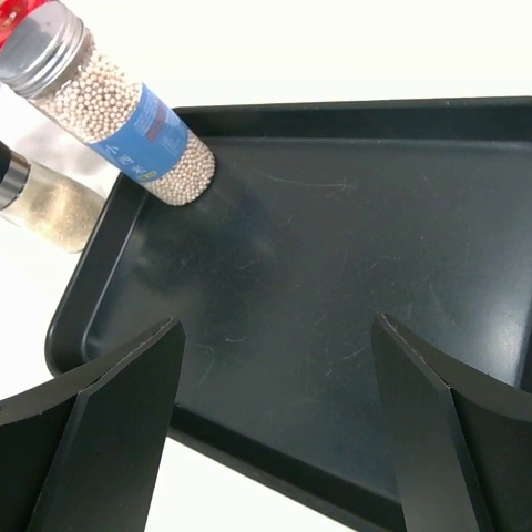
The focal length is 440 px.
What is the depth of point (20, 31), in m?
0.255
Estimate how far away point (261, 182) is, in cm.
33.2
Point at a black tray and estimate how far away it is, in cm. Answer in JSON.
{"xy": [433, 213], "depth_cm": 26.3}
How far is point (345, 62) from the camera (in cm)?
34.0
